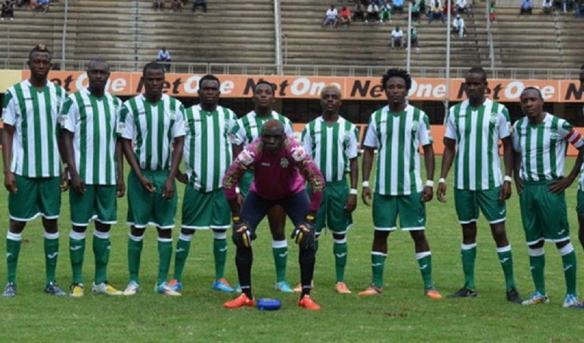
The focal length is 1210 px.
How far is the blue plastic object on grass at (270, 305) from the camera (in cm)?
1216.4
